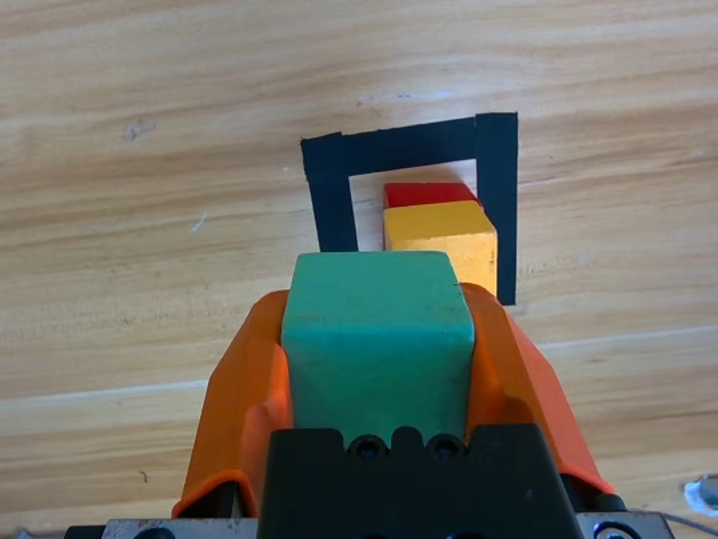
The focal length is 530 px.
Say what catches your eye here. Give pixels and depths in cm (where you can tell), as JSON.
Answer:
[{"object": "yellow cube", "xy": [442, 243]}, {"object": "green cube", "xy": [377, 327], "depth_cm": 10.8}]

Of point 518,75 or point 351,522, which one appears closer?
point 351,522

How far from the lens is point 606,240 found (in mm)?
276

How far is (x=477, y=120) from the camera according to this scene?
25.0cm

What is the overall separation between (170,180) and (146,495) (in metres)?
0.218

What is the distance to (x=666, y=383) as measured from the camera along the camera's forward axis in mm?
313

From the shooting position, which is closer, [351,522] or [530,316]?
[351,522]

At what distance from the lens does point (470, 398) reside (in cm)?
11.5

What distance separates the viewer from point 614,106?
24.8 cm

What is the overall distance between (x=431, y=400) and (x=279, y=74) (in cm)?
17.8

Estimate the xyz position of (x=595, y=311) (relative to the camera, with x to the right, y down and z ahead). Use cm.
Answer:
(13.0, 2.3, 29.2)

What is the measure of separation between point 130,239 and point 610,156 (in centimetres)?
24.4

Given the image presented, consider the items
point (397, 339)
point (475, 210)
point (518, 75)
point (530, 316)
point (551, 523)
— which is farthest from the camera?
point (530, 316)

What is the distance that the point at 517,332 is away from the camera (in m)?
0.114

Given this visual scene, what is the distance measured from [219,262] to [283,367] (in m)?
0.182

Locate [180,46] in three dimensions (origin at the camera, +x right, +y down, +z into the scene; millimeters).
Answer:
(-80, -101, 233)

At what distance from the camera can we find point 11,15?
0.743ft

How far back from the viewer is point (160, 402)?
312 millimetres
